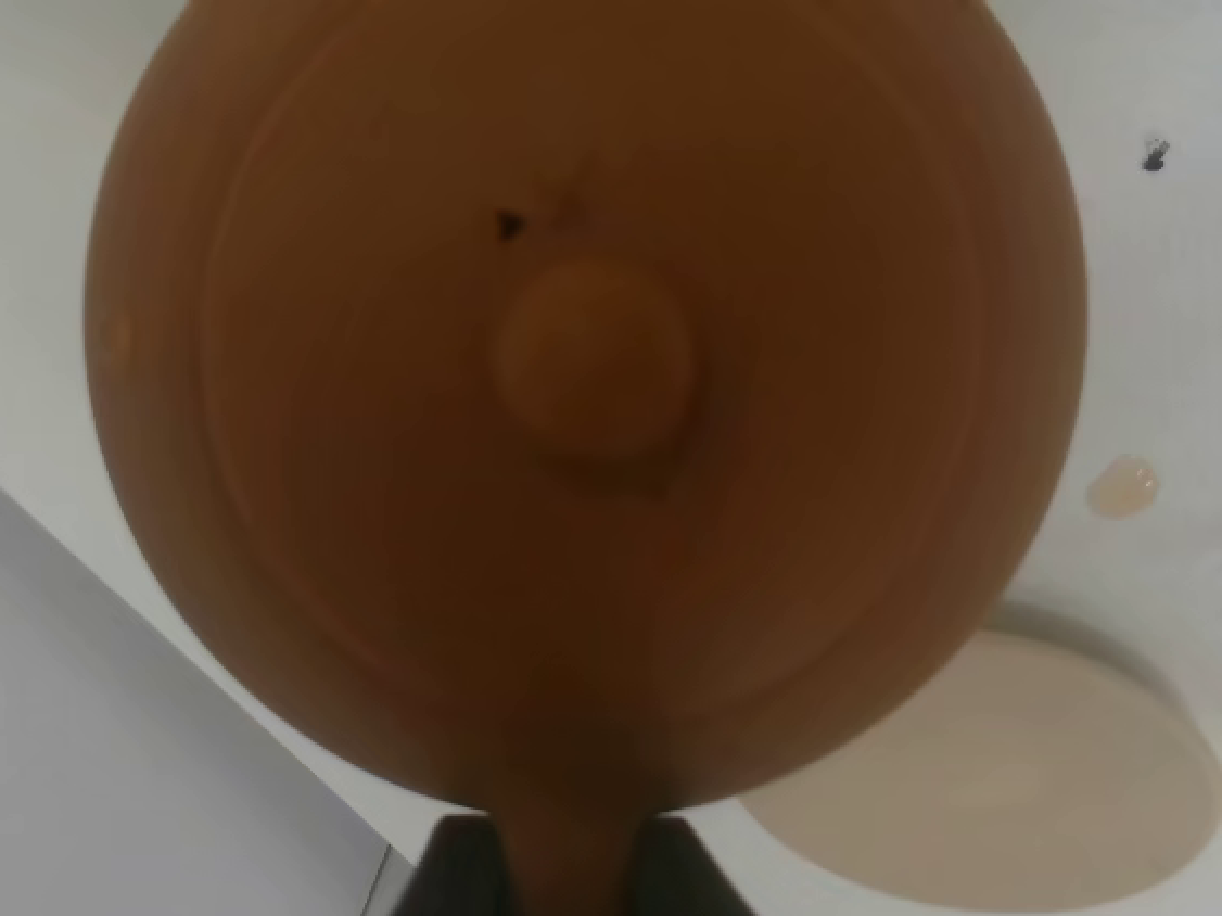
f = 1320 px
1. Would you mind estimating how wide the small tea drop at (1127, 487) is?
0.011 meters
2. Estimate the camera's range to the small tea drop at (1127, 487).
A: 0.364 meters
B: 0.591 meters
C: 0.224 meters
C
